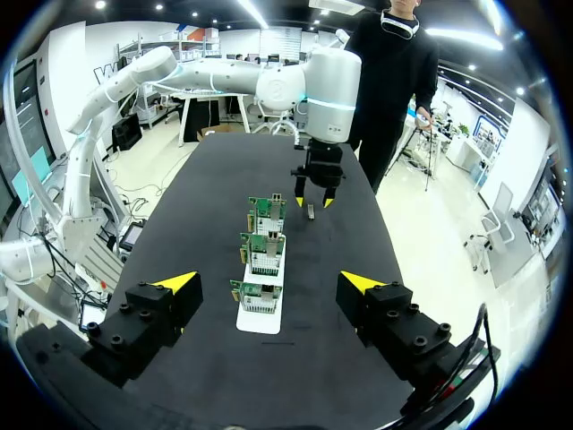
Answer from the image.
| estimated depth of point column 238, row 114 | 2.917 m |
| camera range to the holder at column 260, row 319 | 0.306 m |
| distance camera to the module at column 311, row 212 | 0.492 m |
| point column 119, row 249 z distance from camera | 0.792 m |
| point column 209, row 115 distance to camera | 2.130 m |
